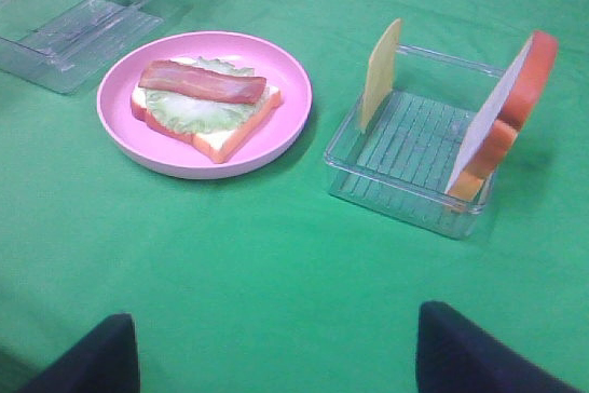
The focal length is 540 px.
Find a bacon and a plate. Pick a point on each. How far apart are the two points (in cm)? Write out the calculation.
Bacon: pixel (169, 76), depth ≈ 52.7 cm
Plate: pixel (165, 154), depth ≈ 49.6 cm
Difference across the image ≈ 8.0 cm
Depth difference = 52.7 - 49.6 = 3.1 cm
Total distance = √(difference across the image² + depth difference²) = √(8.0² + 3.1²) = 8.6 cm
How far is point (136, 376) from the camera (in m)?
0.117
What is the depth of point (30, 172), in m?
0.486
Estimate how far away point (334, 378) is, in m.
0.363
